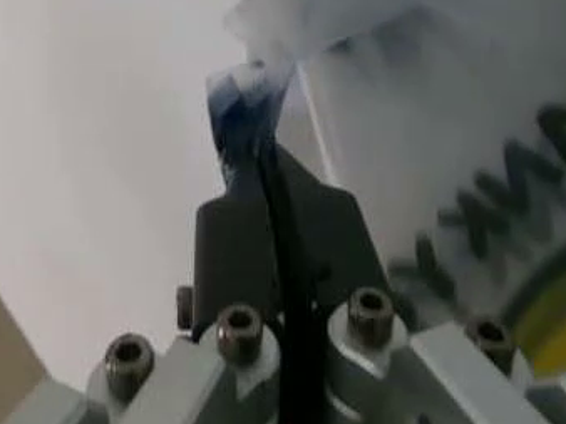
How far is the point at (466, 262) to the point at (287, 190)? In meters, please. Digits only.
0.096
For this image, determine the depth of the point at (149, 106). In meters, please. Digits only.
0.385
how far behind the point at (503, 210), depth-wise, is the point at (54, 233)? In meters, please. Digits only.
0.387
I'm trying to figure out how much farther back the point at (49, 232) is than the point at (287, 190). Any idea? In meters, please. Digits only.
0.465
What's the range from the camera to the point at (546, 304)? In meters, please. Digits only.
0.199
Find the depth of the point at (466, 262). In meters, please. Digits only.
0.199
